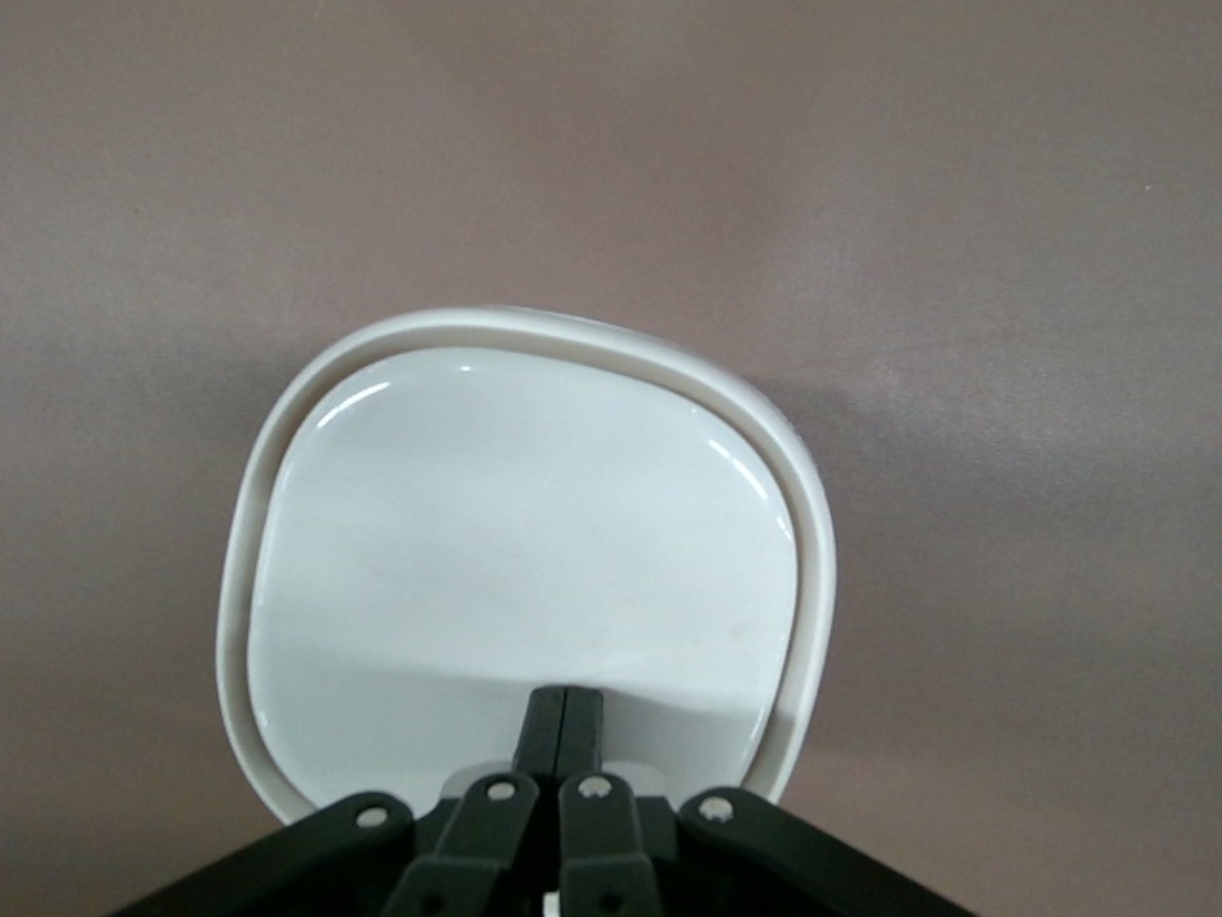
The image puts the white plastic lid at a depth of 149 mm.
